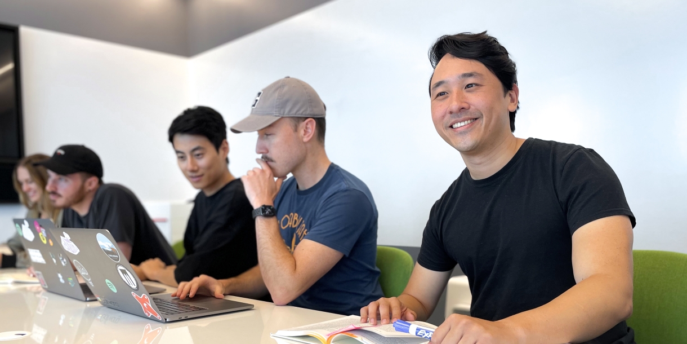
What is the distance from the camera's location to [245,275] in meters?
2.01

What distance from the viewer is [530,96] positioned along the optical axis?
2.26 metres

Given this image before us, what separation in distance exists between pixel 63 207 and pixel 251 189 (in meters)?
1.51

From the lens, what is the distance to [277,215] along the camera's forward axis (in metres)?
2.12

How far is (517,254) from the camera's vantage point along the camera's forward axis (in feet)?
4.40

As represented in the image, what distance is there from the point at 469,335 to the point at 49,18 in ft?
13.1

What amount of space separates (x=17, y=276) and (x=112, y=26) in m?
2.40

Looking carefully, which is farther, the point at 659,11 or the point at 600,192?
the point at 659,11

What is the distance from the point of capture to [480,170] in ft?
4.81

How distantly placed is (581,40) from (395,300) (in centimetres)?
136

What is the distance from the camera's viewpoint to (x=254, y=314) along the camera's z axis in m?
1.47

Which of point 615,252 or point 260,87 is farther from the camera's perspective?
point 260,87

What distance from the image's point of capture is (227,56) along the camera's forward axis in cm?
407

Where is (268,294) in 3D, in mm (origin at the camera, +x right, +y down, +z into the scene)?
(-281, 455, 2080)

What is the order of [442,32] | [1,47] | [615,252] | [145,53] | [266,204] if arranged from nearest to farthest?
[615,252] < [266,204] < [442,32] < [1,47] < [145,53]

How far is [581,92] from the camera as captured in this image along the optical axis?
2.11 m

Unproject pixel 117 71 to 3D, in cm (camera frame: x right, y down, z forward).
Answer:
(-171, -76, 421)

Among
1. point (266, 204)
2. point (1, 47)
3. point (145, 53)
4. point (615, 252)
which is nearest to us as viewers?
point (615, 252)

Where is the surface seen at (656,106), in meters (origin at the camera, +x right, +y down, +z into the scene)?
(1.07, -0.22, 1.91)

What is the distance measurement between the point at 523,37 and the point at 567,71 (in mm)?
245

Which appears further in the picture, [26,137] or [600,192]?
[26,137]

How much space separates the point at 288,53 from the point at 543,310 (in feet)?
8.97

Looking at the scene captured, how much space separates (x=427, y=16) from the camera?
8.66 ft
